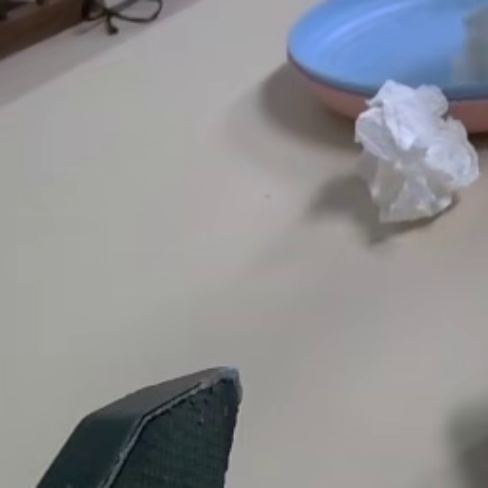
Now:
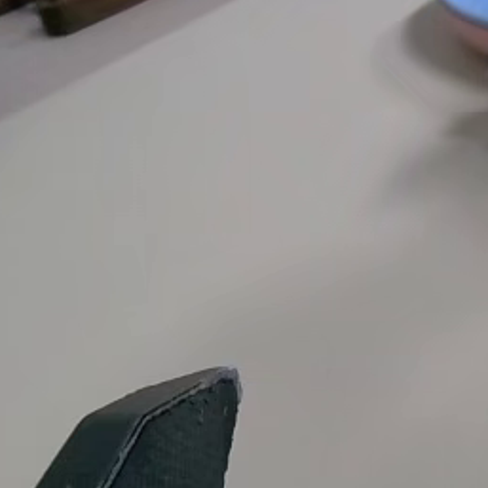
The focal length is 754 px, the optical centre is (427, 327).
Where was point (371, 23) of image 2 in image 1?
[222, 90]
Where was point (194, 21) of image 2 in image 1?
[24, 96]
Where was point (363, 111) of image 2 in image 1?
[219, 185]
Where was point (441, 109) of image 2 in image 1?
[305, 178]
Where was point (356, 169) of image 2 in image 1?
[215, 253]
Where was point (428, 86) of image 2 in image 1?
[289, 154]
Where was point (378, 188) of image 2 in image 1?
[242, 273]
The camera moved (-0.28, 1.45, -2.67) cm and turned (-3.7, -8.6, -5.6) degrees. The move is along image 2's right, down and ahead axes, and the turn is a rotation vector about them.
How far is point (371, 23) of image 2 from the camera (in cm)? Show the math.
Match in image 1: (222, 90)
Lens distortion: small
Without the rotation = (222, 90) rotated by (3.7, 8.6, 5.6) degrees = (362, 29)
Parallax in x = 362 - 371 = -9 px, too small to triangulate
Depth ≈ 45.1 cm
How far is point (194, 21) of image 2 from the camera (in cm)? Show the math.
Match in image 1: (24, 96)
Lens distortion: too large to triangulate
Depth ≈ 49.4 cm
